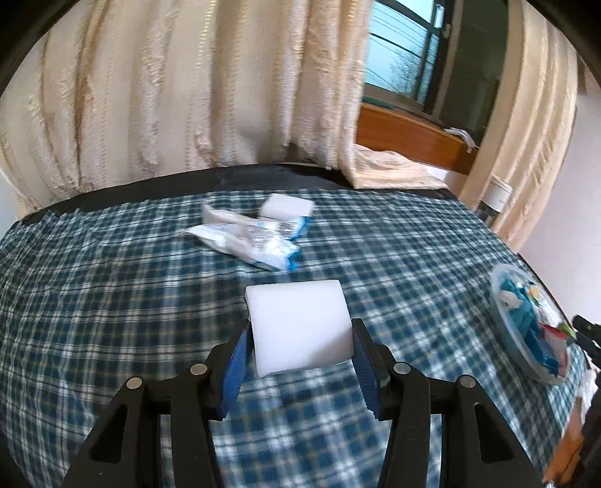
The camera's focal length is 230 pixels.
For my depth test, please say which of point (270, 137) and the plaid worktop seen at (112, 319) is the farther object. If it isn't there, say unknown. Point (270, 137).
